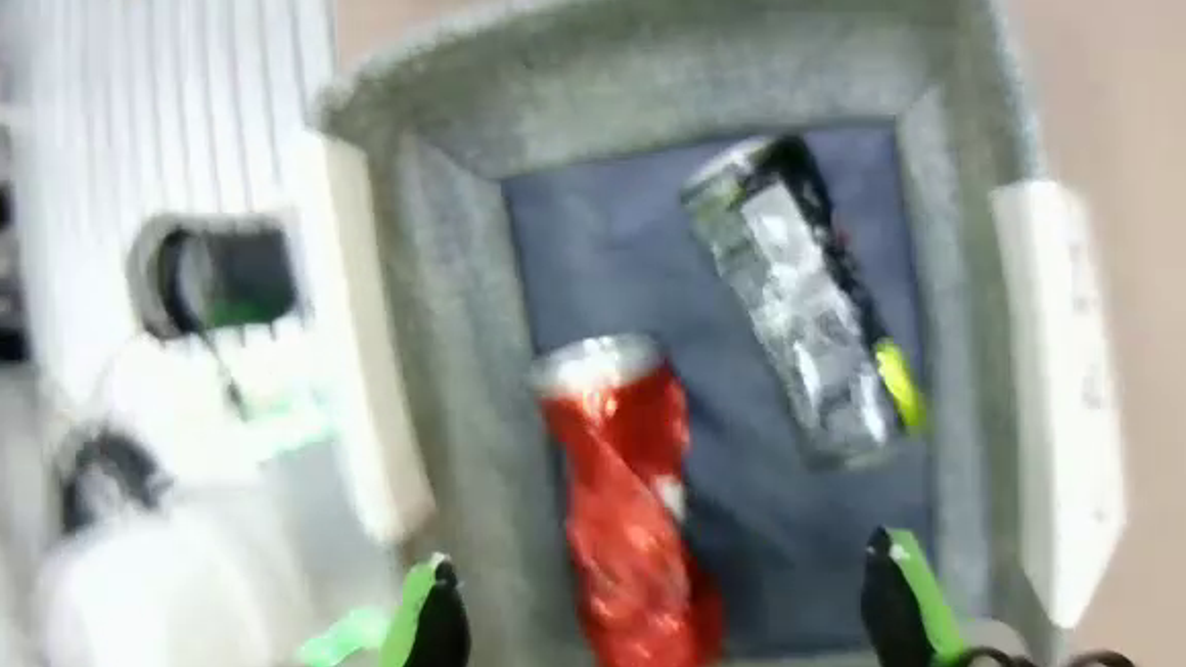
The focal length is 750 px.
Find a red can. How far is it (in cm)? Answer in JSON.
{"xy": [628, 522], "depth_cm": 27.2}
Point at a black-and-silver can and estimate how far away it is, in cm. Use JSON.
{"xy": [796, 295], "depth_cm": 25.0}
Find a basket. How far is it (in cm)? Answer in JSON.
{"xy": [694, 9], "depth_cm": 22.1}
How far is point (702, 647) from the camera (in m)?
0.284
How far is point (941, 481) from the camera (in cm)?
28.2
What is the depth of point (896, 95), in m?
0.253
